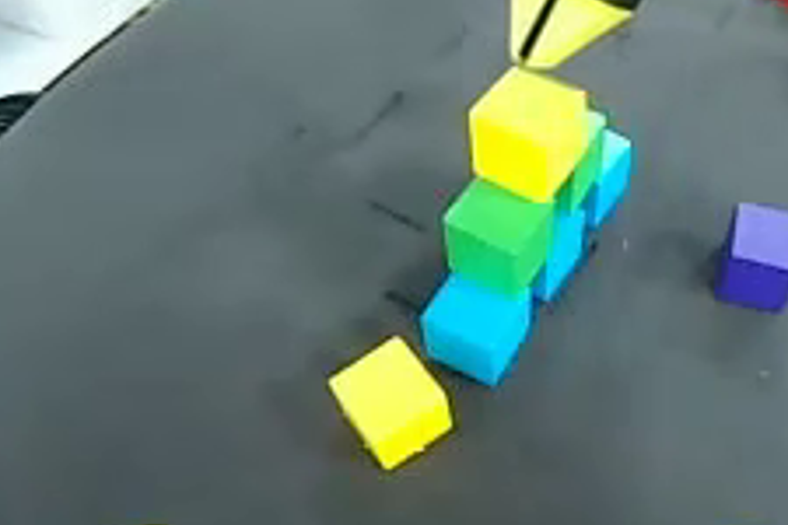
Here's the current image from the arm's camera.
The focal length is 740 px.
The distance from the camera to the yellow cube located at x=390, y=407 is 9.7 inches.
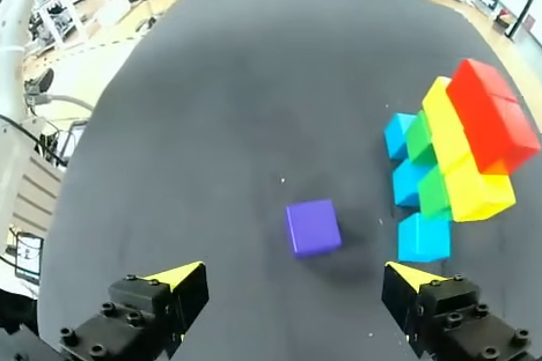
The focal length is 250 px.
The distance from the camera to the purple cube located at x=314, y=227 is 5.7 inches.
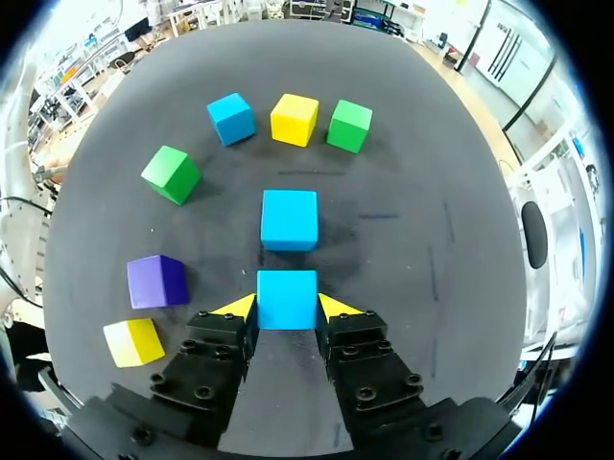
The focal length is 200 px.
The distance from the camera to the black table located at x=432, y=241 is 5.4 inches.
